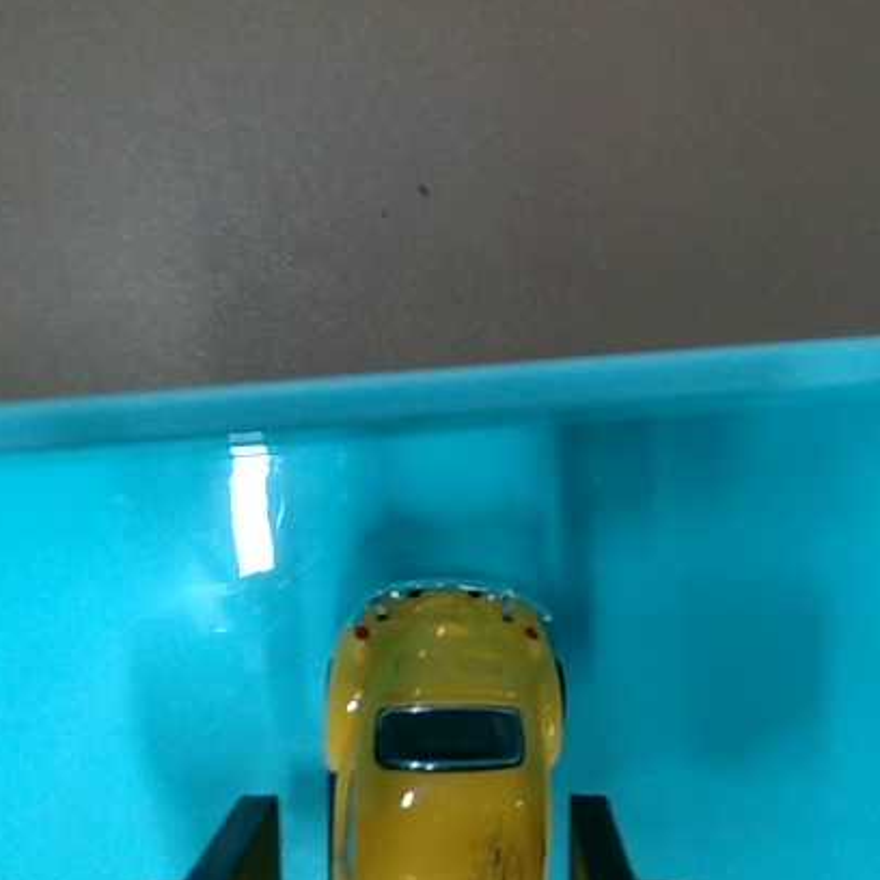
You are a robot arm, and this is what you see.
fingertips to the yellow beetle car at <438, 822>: 0.029 m
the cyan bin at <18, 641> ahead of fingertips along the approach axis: 0.010 m
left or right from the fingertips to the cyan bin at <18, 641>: left
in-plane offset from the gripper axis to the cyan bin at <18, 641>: 0.084 m left / 0.037 m up
